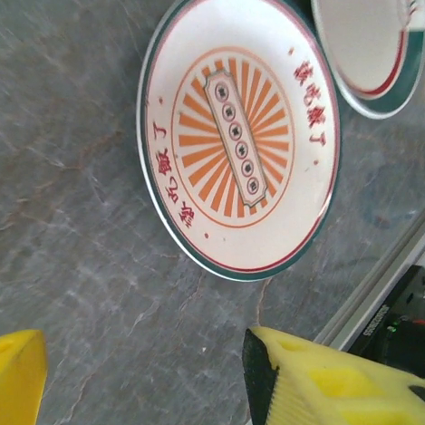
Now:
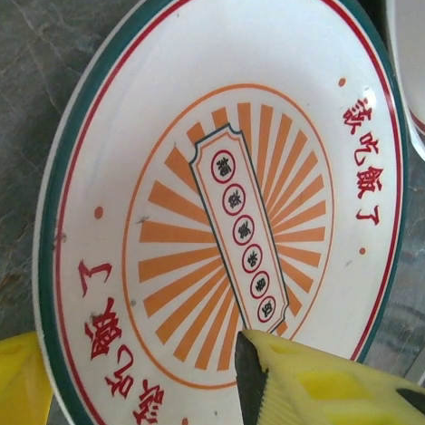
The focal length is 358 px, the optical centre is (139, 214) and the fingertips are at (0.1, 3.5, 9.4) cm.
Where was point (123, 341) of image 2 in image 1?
[172, 174]
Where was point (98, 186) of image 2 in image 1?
[161, 86]
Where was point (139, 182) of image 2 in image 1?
[178, 91]
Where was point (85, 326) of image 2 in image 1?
[156, 154]
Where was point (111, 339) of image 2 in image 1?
[167, 169]
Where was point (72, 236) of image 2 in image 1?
[151, 106]
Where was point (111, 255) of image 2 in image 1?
[166, 125]
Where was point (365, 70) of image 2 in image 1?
[305, 44]
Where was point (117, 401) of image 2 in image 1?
[171, 202]
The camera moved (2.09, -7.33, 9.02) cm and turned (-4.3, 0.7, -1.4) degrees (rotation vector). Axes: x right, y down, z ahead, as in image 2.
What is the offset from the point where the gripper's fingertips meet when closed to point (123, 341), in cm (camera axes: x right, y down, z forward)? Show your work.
Match in image 1: (172, 174)
Lens distortion: small
Corrected for the turn = (172, 174) rotated by (4.3, -0.7, 1.4) degrees = (169, 147)
Parallax in y = 147 - 341 = -194 px
Pixels from centre = 147 - 214 = -67 px
Depth = (focal length · move down - pixels from centre · move ahead) / parallax = (358 · (-7.33) - (-67) · 9.02) / (-194) = (-2624.14 - (-604.34)) / (-194) = -2019.8 / (-194) = 10.4 cm
Right of the camera = (x - centre x) · depth / focal length = (123 - 139) · 10.4 / 358 = -0.5 cm
Down from the camera = (y - centre y) · depth / focal length = (341 - 214) · 10.4 / 358 = 3.7 cm
Offset = (right, down, depth) - fingertips = (-0.5, 3.7, 10.4) - (0.1, 3.5, 9.4) = (-0.6, 0.2, 1.0) cm
Between the fingers? maybe
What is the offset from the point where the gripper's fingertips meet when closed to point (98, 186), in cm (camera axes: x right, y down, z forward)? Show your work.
Match in image 1: (161, 86)
Lens distortion: small
Corrected for the turn = (161, 86) rotated by (4.3, -0.7, 1.4) degrees = (161, 55)
Parallax in y = 55 - 186 = -131 px
Pixels from centre = 55 - 214 = -159 px
Depth = (focal length · move down - pixels from centre · move ahead) / parallax = (358 · (-7.33) - (-159) · 9.02) / (-131) = (-2624.14 - (-1434.18)) / (-131) = -1189.96 / (-131) = 9.1 cm
Right of the camera = (x - centre x) · depth / focal length = (98 - 139) · 9.1 / 358 = -1.0 cm
Down from the camera = (y - centre y) · depth / focal length = (186 - 214) · 9.1 / 358 = -0.7 cm
Offset = (right, down, depth) - fingertips = (-1.0, -0.7, 9.1) - (0.1, 3.5, 9.4) = (-1.1, -4.2, -0.3) cm
Between the fingers? no
